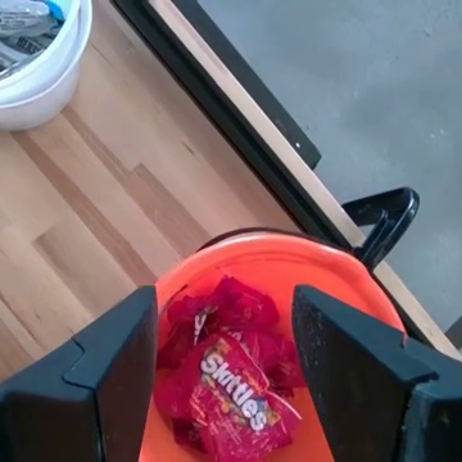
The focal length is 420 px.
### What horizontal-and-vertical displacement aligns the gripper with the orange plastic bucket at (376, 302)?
right 3.7 inches and down 2.6 inches

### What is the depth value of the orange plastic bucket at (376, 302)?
9.4 inches

